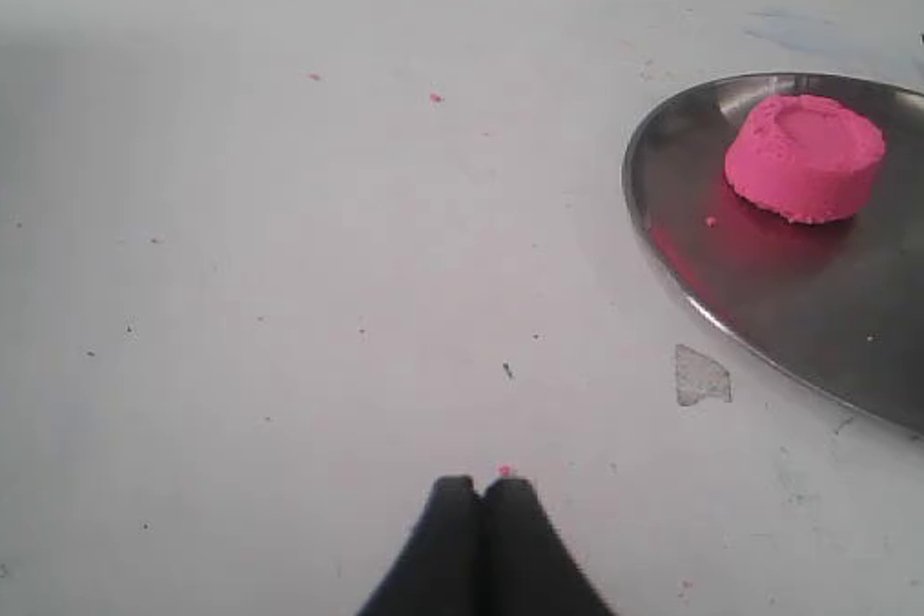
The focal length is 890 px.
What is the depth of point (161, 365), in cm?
30.4
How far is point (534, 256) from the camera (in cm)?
37.3
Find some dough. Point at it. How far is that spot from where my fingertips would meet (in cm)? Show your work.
Where the fingertips would meet: at (483, 543), depth ≈ 12.0 cm
Dough: at (806, 157), depth ≈ 39.8 cm
Forward = object depth - fingertip depth = 39.8 - 12.0 = 27.8 cm
Right of the fingertips ≈ 14.6 cm
Down from the fingertips ≈ -9.7 cm
Total distance = sqrt(forward^2 + right^2 + down^2) = sqrt(27.8^2 + 14.6^2 + (-9.7)^2) = 32.9 cm
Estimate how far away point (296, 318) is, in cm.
32.8
